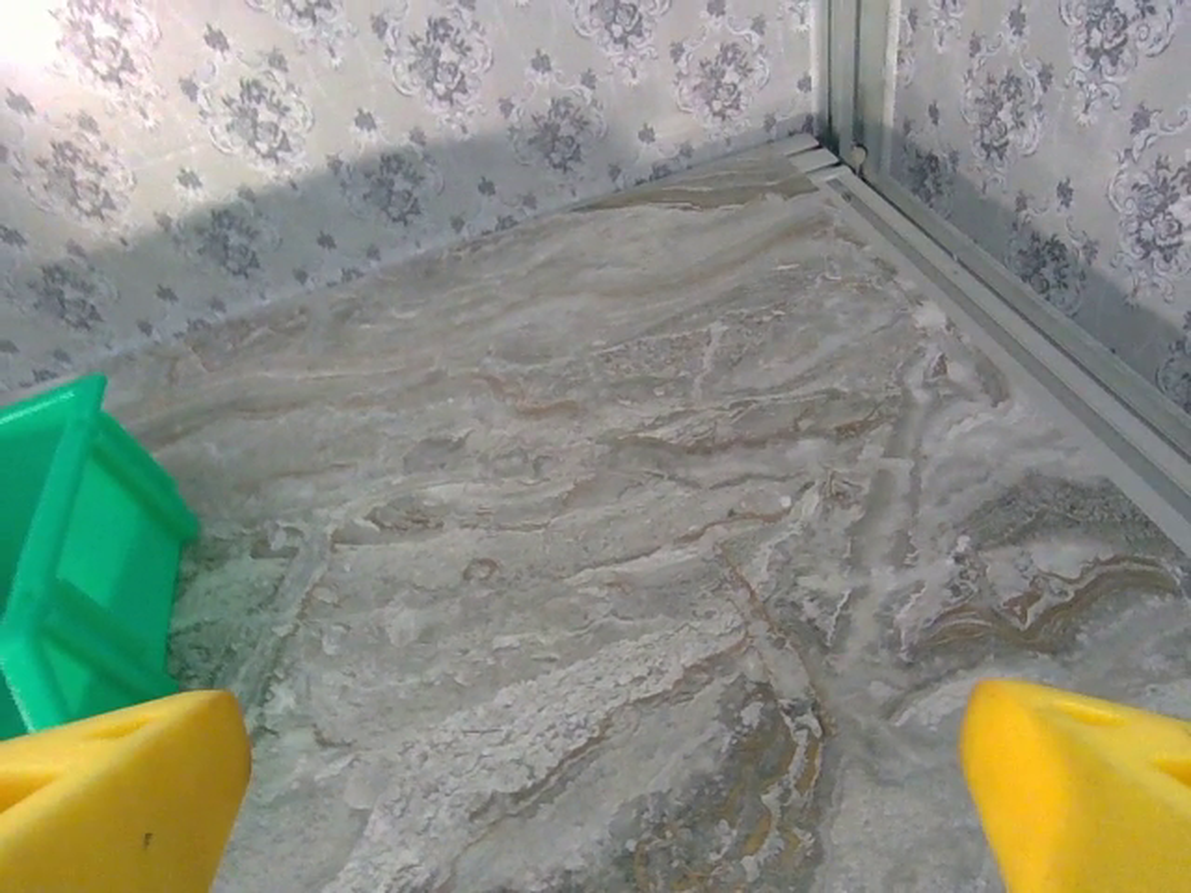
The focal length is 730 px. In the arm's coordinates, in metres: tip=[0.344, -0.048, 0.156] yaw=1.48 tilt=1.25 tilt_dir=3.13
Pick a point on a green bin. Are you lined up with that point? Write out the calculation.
Green bin: at (97, 525)
Where the gripper would land if it went straight down: below the image
Offset right in the image ≈ -0.216 m
Offset up in the image ≈ 0.138 m
Image right, in the arm's axes = (cos(yaw), sin(yaw)) = (cos(1.48), sin(1.48)) = (0.091, 0.996)
Image up, in the arm's axes = (-sin(yaw), cos(yaw)) = (-0.996, 0.091)
Move = offset right · image right + offset up · image up = -0.216 · (0.091, 0.996) + 0.138 · (-0.996, 0.091) = (-0.157, -0.203) m
Goal = tip + move = (0.344, -0.048) + (-0.157, -0.203) = (0.187, -0.251) m
Distance to move = √((-0.157)² + (-0.203)²) = 0.257 m
Lined up (within 0.02 m)? 0.257 ≥ 0.02, so no
